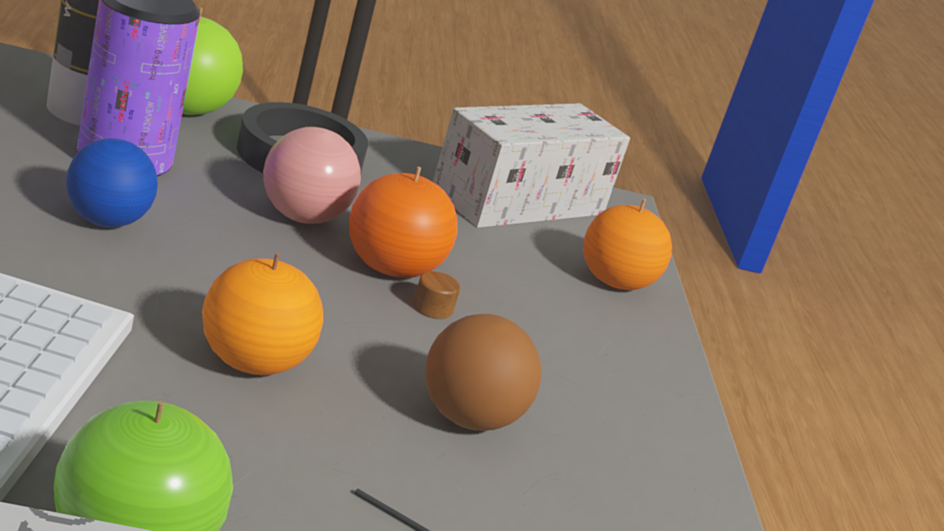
Q1. Where along the depth axis is the ball near 111,182, counting from the camera (mm)?
A1. Estimated at 868 millimetres.

Q2. Is the can near 139,74 set back farther from the camera than point 727,283? Write 1 for yes and 0 for no.
A2. 0

Q3. Give me the depth of the cylinder near 436,295. Use mm.
A3. The camera is 903 millimetres from the cylinder near 436,295.

Q4. I want the one farther from the camera, point 494,369 or point 603,206.
A4. Point 603,206 is farther.

Q5. Which has more distance from the camera: point 307,349 or point 127,405?
A5. That would be point 307,349.

Q6. Give me the depth of point 191,464. Use mm.
A6. Depth: 609 millimetres.

